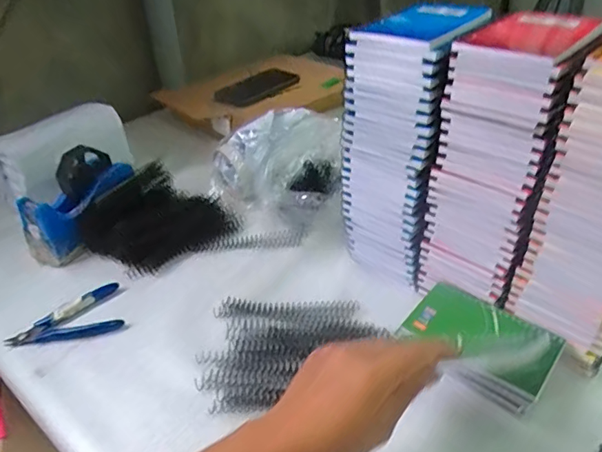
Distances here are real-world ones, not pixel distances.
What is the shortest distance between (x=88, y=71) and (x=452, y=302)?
38.98 inches

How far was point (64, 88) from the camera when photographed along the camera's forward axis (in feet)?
3.477

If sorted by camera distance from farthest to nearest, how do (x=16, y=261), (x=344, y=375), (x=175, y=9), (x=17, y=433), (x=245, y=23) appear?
(x=245, y=23)
(x=175, y=9)
(x=16, y=261)
(x=17, y=433)
(x=344, y=375)

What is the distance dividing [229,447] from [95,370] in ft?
0.813

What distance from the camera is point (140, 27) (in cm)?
121.0

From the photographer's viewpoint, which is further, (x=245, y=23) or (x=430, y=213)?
(x=245, y=23)

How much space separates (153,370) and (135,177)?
12.11 inches

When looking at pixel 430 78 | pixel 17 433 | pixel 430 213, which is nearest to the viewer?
pixel 430 78

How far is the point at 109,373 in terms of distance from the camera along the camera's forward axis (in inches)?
19.41

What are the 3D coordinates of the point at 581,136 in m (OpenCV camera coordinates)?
(0.211, -0.067, 0.366)

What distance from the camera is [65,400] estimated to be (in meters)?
0.470

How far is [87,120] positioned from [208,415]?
1.636 ft

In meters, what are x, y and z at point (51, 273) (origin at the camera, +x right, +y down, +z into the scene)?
(-0.419, 0.079, 0.816)

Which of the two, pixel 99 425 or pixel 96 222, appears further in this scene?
pixel 96 222

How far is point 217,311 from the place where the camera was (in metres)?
0.545

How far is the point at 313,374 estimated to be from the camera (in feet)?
1.063

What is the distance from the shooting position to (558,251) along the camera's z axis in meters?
0.424

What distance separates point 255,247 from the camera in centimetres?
65.1

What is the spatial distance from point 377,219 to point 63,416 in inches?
15.02

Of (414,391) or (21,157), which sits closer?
(414,391)

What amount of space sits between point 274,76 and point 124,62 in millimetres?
459

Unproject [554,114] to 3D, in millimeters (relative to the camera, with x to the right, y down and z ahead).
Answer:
(193, -85, 372)

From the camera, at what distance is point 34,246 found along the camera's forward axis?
2.076 ft
